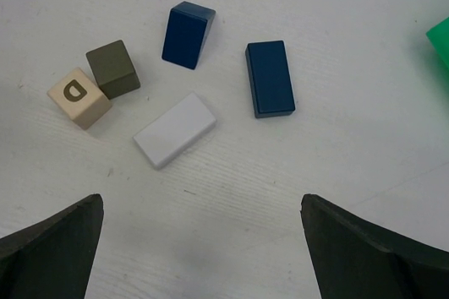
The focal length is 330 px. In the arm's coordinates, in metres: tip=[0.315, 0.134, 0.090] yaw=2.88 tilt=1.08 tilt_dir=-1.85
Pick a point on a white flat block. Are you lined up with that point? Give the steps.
White flat block: pixel (176, 128)
Going straight down, the gripper lands at: (200, 206)
Gap right in the image ~ -0.018 m
Gap up in the image ~ 0.057 m
Image right, in the arm's axes = (cos(yaw), sin(yaw)) = (cos(2.88), sin(2.88)) = (-0.966, 0.259)
Image up, in the arm's axes = (-sin(yaw), cos(yaw)) = (-0.259, -0.966)
Move = gap right * image right + gap up * image up = -0.018 * (-0.966, 0.259) + 0.057 * (-0.259, -0.966) = (0.003, -0.060) m
Target = tip + move = (0.315, 0.134) + (0.003, -0.060) = (0.318, 0.074) m
Distance to move = sqrt(0.003**2 + (-0.060)**2) = 0.060 m
Lined up (within 0.02 m)? 0.060 >= 0.02, so no
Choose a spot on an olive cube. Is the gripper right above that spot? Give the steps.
Olive cube: pixel (113, 68)
Going straight down, the gripper lands at: (200, 206)
Gap right in the image ~ -0.063 m
Gap up in the image ~ 0.096 m
Image right, in the arm's axes = (cos(yaw), sin(yaw)) = (cos(2.88), sin(2.88)) = (-0.966, 0.259)
Image up, in the arm's axes = (-sin(yaw), cos(yaw)) = (-0.259, -0.966)
Move = gap right * image right + gap up * image up = -0.063 * (-0.966, 0.259) + 0.096 * (-0.259, -0.966) = (0.036, -0.109) m
Target = tip + move = (0.315, 0.134) + (0.036, -0.109) = (0.351, 0.025) m
Distance to move = sqrt(0.036**2 + (-0.109)**2) = 0.115 m
Lined up (within 0.02 m)? 0.115 >= 0.02, so no
